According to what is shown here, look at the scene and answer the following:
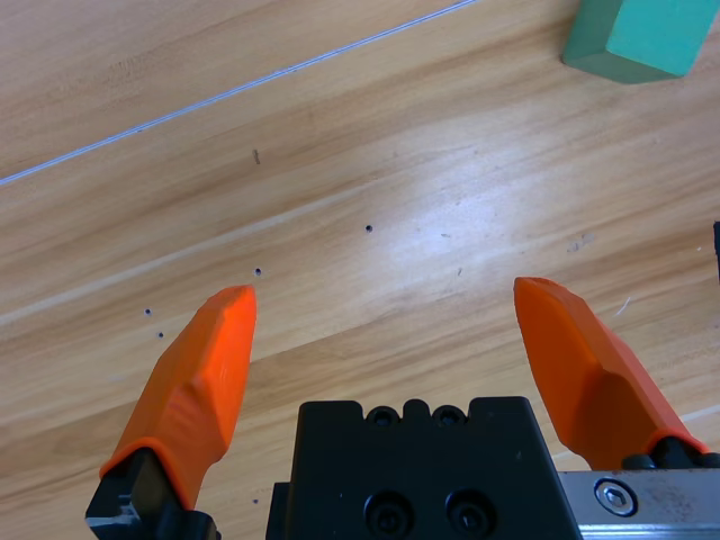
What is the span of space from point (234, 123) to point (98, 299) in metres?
0.13

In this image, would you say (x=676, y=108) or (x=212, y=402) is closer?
(x=212, y=402)

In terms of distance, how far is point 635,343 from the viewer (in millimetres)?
277

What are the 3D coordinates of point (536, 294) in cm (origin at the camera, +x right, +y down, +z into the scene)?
(4.9, 0.6, 12.1)

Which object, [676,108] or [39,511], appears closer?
[676,108]

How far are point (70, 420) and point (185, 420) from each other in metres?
0.25

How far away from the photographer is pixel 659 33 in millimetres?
183

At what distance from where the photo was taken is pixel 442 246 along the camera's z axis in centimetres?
25.1

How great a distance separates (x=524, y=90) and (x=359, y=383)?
0.19m

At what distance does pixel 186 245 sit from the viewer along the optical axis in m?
0.24

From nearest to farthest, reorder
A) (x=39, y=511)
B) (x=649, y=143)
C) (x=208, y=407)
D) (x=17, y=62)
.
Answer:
1. (x=208, y=407)
2. (x=17, y=62)
3. (x=649, y=143)
4. (x=39, y=511)

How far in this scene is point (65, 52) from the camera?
211mm

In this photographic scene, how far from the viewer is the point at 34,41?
8.24 inches

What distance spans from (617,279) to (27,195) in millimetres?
334

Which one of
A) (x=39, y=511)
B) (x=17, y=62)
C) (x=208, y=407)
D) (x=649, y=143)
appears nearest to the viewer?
(x=208, y=407)

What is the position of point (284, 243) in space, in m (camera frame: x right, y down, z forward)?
(-0.042, -0.017, 0.247)

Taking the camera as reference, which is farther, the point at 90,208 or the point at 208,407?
the point at 90,208

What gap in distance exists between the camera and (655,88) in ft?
0.75

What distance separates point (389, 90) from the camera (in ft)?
0.73

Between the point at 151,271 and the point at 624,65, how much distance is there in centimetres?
25.9

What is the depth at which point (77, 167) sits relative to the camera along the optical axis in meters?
0.23

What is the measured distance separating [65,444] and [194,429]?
257mm

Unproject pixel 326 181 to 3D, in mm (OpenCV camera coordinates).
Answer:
(-17, -49, 237)
